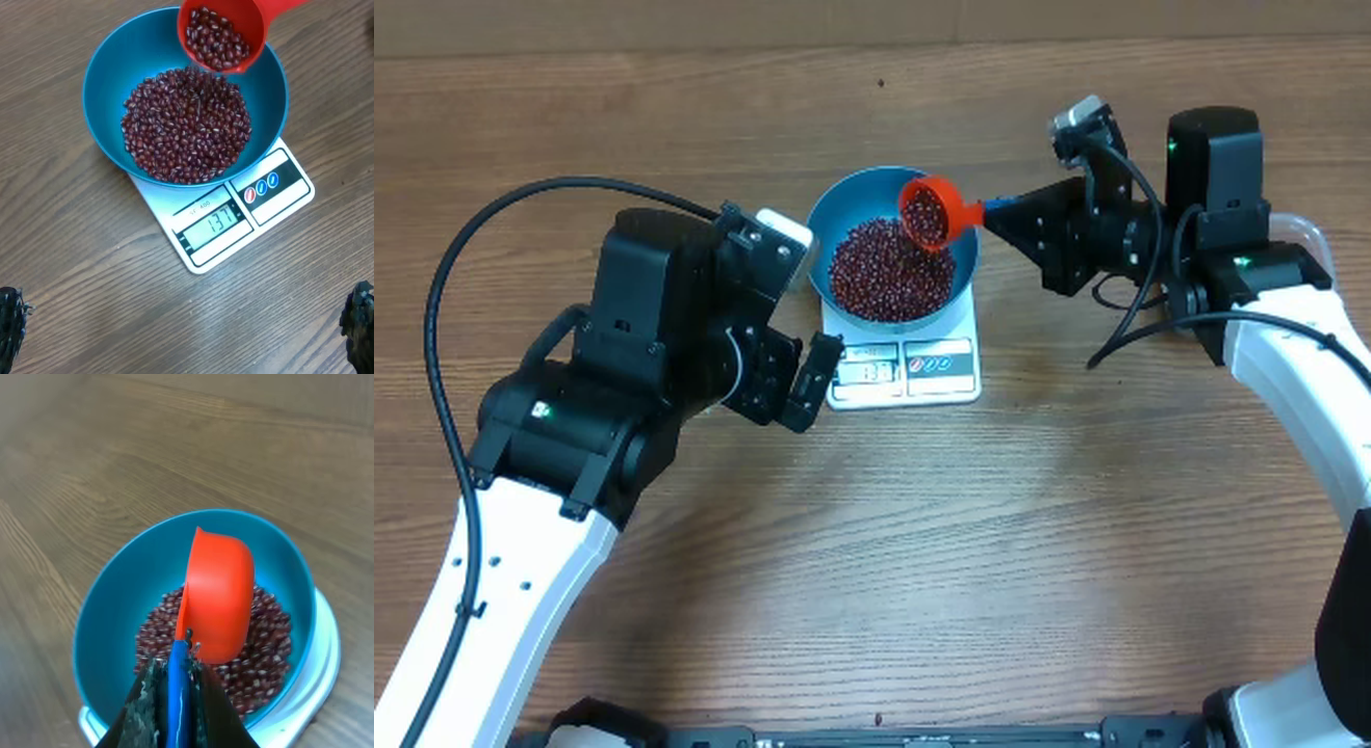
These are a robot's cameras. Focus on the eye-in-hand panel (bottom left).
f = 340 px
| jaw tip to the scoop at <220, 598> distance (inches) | 1.9 |
